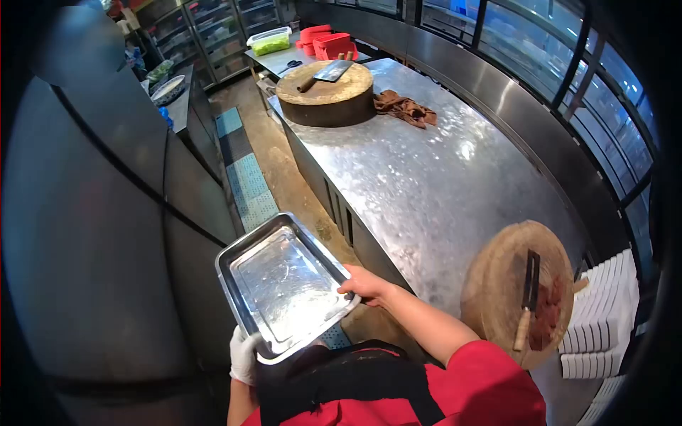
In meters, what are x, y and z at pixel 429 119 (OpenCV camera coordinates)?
(0.382, -0.377, 0.750)

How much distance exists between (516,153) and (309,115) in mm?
879

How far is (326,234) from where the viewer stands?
4.549ft

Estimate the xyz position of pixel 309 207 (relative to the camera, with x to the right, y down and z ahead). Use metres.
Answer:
(-0.160, -0.051, 1.482)

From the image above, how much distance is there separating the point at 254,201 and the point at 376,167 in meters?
1.136

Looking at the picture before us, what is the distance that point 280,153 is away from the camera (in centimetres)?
171.1

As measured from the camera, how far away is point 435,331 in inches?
12.47

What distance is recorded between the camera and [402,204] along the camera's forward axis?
616 mm

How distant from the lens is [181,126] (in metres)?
0.940

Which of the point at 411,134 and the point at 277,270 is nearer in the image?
the point at 277,270

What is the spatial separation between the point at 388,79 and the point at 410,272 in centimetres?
91.2

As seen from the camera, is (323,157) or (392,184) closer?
(392,184)

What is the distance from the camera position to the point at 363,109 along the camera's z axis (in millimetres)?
748

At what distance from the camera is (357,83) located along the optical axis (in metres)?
0.731

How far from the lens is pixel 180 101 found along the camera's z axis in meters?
1.122

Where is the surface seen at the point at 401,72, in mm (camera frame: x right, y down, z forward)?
(348, -729, 905)

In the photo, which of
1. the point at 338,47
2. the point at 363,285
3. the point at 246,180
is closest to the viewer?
the point at 363,285

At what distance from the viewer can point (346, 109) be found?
2.354 ft

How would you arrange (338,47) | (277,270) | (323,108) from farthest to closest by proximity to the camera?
(338,47) > (323,108) > (277,270)

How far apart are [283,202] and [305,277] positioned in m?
1.074

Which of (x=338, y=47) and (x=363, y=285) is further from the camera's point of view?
(x=338, y=47)

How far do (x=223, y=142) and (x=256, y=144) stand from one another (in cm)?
41.0

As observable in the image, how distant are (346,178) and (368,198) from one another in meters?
0.097
